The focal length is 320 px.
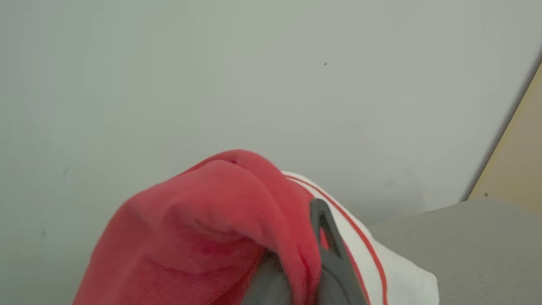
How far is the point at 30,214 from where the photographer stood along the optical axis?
1.376 ft

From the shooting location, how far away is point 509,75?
70.9cm

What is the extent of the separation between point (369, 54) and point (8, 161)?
0.52 m

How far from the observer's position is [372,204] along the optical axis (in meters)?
0.71

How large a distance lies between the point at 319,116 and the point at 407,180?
33.3cm

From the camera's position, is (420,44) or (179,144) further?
(420,44)

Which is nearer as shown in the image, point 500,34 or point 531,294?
point 531,294

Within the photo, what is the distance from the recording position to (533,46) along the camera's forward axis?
0.69m

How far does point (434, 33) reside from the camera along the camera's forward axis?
57.0cm

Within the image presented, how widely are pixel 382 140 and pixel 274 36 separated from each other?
0.31 m

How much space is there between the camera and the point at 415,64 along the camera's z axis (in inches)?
22.94

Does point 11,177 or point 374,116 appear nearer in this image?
point 11,177

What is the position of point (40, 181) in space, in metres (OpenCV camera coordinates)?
(-0.279, 0.037, 0.409)

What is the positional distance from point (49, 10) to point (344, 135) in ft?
1.43

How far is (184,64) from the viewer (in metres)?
0.42

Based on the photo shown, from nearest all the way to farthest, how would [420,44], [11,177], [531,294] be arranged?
[531,294], [11,177], [420,44]

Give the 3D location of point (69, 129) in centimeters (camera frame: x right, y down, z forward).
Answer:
(-23.6, -2.5, 40.1)

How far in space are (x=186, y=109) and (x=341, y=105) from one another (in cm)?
25.8

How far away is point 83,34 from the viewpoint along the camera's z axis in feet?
1.22

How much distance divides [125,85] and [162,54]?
5.8 cm

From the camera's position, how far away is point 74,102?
15.46 inches

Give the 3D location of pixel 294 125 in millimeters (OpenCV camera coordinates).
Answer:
(38, -43, 531)

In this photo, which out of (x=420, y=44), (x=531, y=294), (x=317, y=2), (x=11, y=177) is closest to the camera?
(x=531, y=294)
